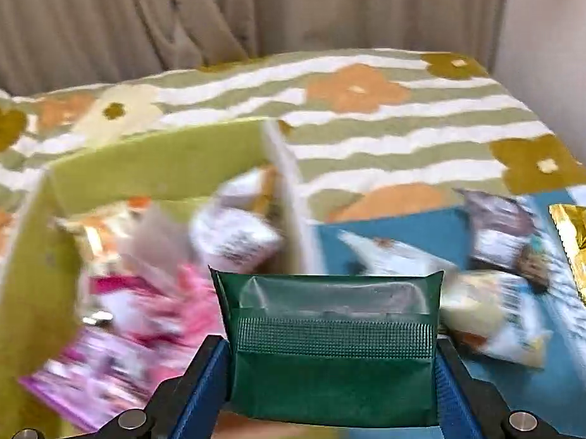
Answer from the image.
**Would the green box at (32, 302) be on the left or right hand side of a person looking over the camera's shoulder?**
left

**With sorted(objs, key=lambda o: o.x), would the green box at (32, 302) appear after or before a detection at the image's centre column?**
before

